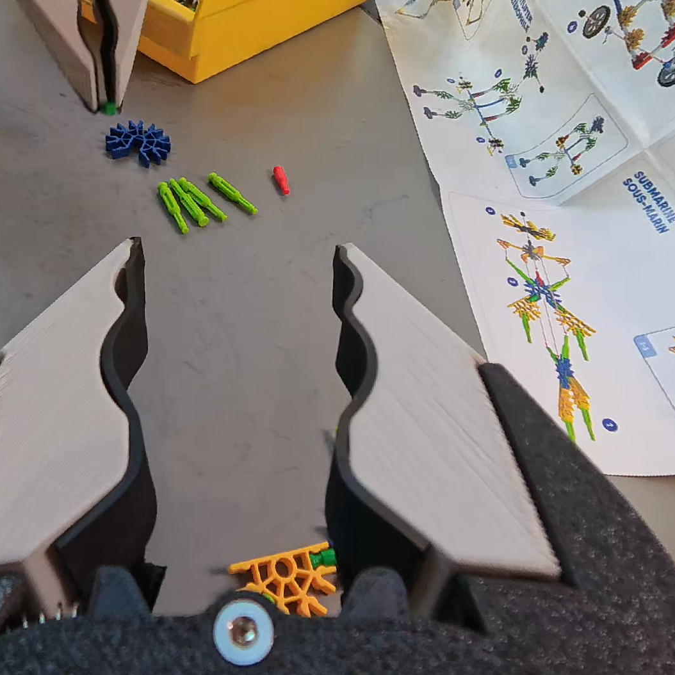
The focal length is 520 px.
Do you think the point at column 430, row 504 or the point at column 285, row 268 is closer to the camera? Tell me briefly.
The point at column 430, row 504 is closest.
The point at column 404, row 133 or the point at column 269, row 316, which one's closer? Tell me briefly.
That would be the point at column 269, row 316.
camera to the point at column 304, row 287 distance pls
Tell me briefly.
About 26.9 cm from the camera.
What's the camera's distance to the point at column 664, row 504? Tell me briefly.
The depth is 26.6 cm.
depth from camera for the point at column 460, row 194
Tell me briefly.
About 36.1 cm from the camera.
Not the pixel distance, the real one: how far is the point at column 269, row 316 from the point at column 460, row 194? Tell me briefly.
Approximately 18.0 cm.
